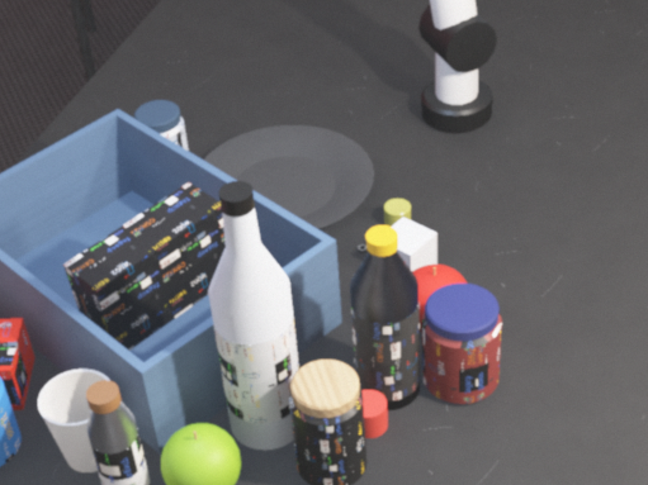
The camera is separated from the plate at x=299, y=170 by 1.59m.
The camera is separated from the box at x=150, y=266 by 1.25m.
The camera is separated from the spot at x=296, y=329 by 1.32m.
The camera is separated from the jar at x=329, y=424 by 1.13m.
